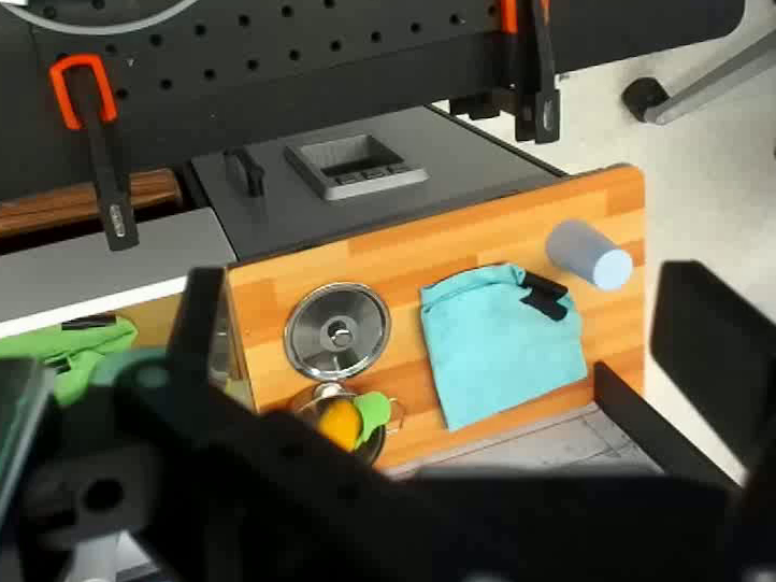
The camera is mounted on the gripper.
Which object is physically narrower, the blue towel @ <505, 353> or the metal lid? the metal lid
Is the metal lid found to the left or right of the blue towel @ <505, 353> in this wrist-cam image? left
